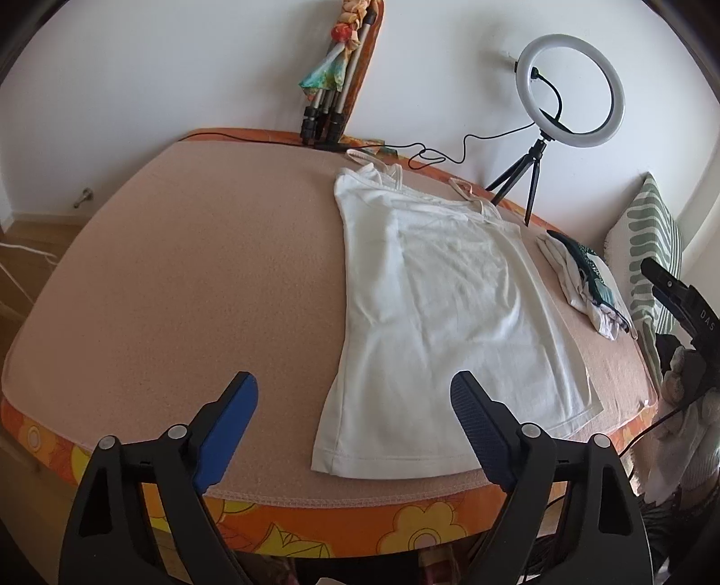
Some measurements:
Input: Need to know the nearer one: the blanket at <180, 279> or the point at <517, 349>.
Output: the blanket at <180, 279>
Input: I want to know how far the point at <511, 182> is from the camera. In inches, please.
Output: 18.9 inches
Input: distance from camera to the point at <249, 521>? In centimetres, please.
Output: 11.9 centimetres
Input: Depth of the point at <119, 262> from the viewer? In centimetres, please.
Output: 20.2 centimetres
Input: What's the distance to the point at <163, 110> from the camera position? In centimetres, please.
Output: 41.3 centimetres
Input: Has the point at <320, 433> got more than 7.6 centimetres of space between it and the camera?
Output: yes
